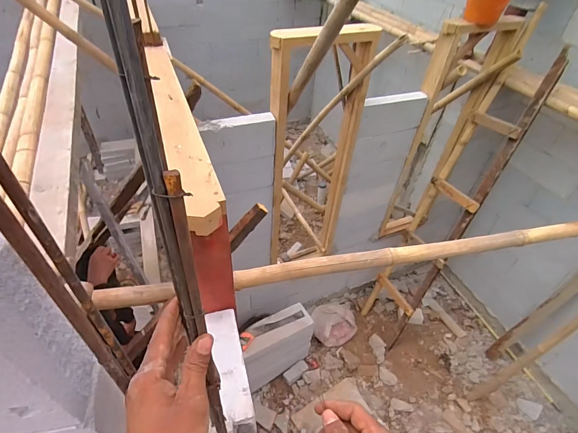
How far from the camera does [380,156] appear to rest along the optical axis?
2.03 m

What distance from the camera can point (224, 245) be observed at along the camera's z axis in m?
0.72

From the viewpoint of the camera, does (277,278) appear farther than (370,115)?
No

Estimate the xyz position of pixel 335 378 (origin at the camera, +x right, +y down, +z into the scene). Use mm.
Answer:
(340, 1190, 2514)

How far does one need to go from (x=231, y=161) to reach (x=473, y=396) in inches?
91.20

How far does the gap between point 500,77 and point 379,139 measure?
70.6cm

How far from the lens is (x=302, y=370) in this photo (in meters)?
2.48

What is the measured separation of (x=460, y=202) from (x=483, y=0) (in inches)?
40.95

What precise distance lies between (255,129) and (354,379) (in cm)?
193.1

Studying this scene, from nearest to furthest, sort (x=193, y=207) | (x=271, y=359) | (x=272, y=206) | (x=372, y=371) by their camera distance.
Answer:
1. (x=193, y=207)
2. (x=272, y=206)
3. (x=271, y=359)
4. (x=372, y=371)

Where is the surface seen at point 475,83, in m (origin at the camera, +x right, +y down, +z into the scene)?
(1.065, -0.758, 1.947)

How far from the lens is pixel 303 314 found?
2.34 metres

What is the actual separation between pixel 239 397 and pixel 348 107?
1.42 m

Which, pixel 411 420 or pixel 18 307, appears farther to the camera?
pixel 411 420

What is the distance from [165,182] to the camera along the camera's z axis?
0.649ft

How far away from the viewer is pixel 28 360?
9.62 inches

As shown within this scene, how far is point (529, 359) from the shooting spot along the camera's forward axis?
2.11 m

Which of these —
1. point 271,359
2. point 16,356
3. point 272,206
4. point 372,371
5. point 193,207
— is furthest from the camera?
point 372,371

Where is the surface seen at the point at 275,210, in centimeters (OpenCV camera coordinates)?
(-7.8, -3.4, 196.1)

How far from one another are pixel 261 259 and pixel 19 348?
6.003 feet

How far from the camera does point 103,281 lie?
4.126 feet

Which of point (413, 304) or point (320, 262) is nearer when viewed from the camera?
point (320, 262)

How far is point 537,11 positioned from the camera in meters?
1.68
